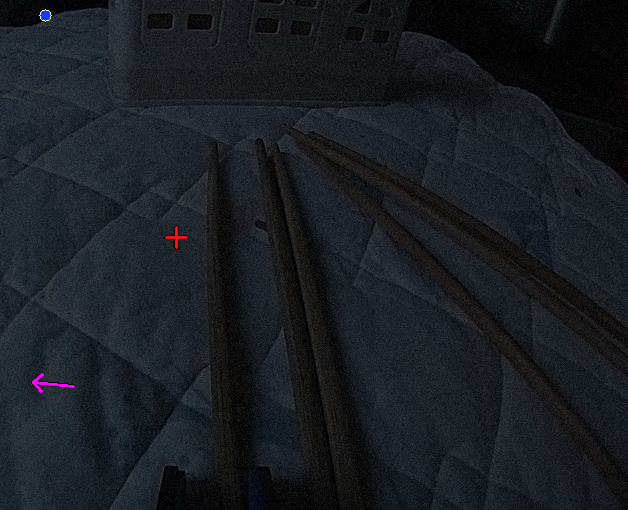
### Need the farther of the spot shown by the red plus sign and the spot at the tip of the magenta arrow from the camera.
spot shown by the red plus sign

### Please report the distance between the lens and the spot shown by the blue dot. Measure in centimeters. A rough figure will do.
52

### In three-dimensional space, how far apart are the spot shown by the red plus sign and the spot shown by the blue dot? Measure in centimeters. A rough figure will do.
51

